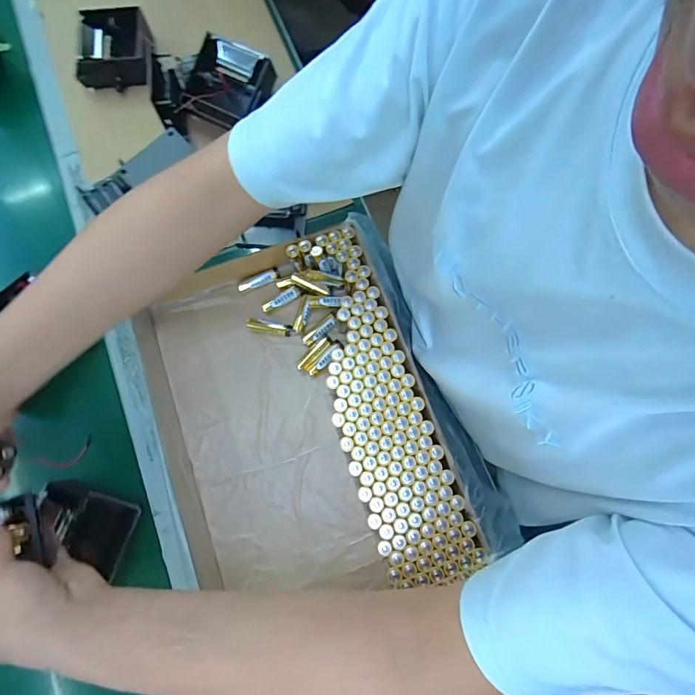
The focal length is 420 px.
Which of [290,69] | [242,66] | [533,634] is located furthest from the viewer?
[290,69]

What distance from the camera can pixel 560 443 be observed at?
0.251m

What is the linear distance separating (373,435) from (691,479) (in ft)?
0.834

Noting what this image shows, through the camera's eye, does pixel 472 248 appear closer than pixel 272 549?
Yes

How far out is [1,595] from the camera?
11.49 inches

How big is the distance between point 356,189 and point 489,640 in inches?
12.56

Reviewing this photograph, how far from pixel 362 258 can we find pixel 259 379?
17.5 cm

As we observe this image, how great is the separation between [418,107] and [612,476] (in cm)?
23.9

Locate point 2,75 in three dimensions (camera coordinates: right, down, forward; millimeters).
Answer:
(-485, -383, 590)

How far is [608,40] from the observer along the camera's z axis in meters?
0.187

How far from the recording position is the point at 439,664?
263mm

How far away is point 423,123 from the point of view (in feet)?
0.866

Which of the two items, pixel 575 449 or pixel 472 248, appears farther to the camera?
pixel 472 248

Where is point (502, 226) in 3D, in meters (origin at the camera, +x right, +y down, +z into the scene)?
(0.089, -0.069, 0.241)

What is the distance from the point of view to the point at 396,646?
0.272 metres

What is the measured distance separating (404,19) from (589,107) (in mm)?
117

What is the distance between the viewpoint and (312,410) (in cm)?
46.0

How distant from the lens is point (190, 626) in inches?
11.35

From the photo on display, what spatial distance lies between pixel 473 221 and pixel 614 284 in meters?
0.097

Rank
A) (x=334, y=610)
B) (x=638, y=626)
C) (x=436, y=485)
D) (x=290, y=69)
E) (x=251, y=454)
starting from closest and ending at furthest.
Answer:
(x=638, y=626)
(x=334, y=610)
(x=436, y=485)
(x=251, y=454)
(x=290, y=69)

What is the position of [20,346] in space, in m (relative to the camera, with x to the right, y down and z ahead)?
(-0.243, -0.001, 0.312)

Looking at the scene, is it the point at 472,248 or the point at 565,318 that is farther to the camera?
the point at 472,248

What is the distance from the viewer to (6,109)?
62.2cm
